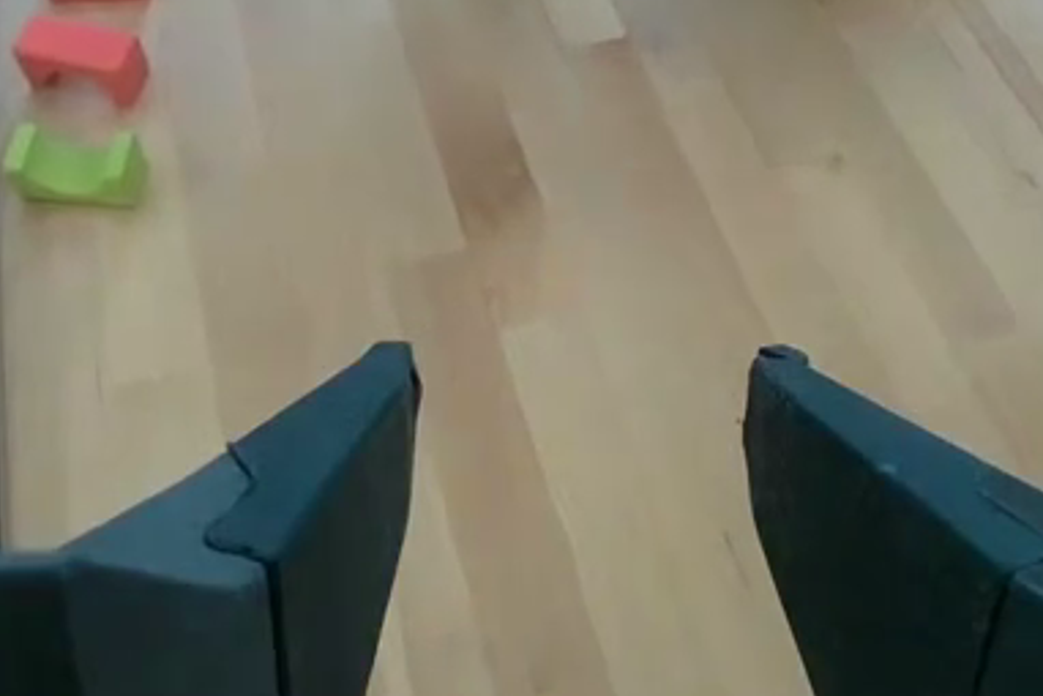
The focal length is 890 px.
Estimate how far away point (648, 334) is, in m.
0.47
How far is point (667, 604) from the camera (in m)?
0.40
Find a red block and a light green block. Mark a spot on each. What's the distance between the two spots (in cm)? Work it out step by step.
Red block: at (64, 47), depth: about 49.6 cm
Light green block: at (64, 170), depth: about 46.8 cm
Gap in the image plane: about 7.3 cm
Depth gap = 49.6 - 46.8 = 2.8 cm
Distance = sqrt(gap in the image plane^2 + depth gap^2) = sqrt(7.3^2 + 2.8^2) = 7.8 cm
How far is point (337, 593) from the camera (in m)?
0.07
